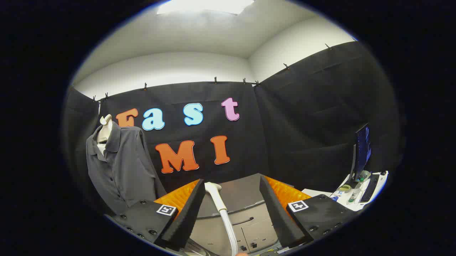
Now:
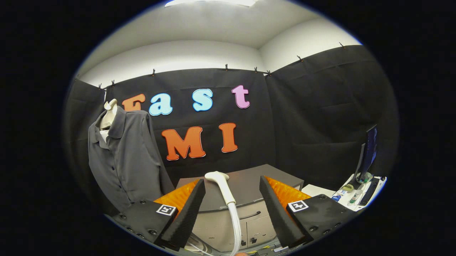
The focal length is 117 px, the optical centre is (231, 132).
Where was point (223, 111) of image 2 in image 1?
[213, 125]
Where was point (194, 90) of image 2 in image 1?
[185, 104]
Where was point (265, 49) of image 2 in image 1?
[253, 58]
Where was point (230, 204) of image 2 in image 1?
[222, 211]
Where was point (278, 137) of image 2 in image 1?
[270, 146]
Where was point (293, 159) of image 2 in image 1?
[286, 166]
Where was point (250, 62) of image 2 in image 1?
[239, 73]
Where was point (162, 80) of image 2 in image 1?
[154, 95]
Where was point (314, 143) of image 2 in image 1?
[306, 148]
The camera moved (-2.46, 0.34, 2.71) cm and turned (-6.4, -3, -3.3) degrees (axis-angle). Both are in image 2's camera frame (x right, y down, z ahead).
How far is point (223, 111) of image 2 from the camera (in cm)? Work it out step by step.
Match in image 1: (213, 125)
Lens distortion: small
Without the rotation = (213, 125) rotated by (6.4, 3, 3.3) degrees = (220, 111)
Shift in x = 220 - 223 = -3 px, too small to triangulate
Depth by eye ~ 109.9 cm
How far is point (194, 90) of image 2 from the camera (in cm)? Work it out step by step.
Match in image 1: (185, 104)
Lens distortion: too large to triangulate
Depth by eye ~ 100.9 cm
